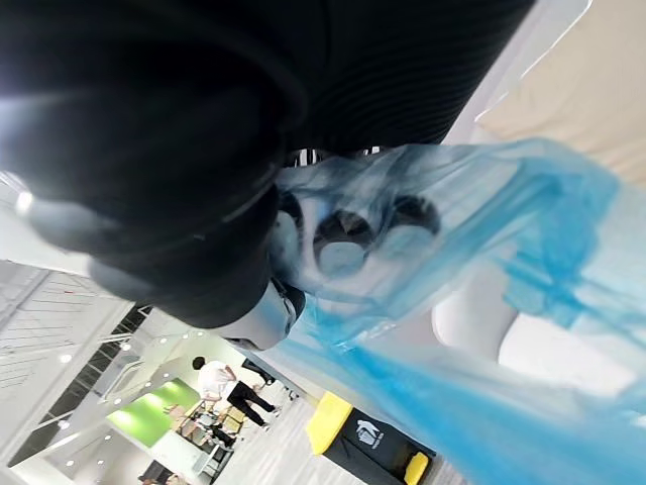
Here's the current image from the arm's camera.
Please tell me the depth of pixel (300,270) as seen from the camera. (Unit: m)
0.115 m.

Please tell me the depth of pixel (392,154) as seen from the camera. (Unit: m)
0.074 m.

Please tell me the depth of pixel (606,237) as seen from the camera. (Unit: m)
0.196 m.

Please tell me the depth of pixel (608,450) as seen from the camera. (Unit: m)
0.126 m.

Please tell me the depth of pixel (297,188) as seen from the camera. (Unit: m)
0.090 m.

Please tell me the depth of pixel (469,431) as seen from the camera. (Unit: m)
0.186 m.

